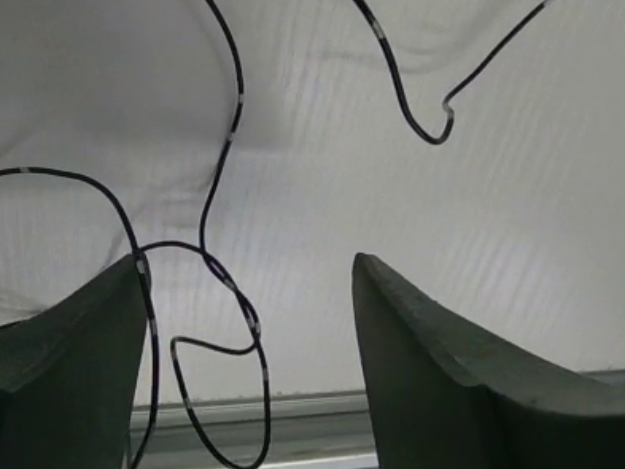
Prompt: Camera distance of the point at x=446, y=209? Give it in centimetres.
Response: 20.6 centimetres

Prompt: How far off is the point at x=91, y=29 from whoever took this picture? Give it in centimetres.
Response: 14.0 centimetres

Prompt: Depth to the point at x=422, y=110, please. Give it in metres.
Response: 0.181 metres

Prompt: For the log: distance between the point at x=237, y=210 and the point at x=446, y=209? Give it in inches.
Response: 2.7 inches

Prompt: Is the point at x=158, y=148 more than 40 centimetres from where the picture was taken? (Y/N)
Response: N

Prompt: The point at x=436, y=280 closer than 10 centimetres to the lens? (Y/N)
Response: N

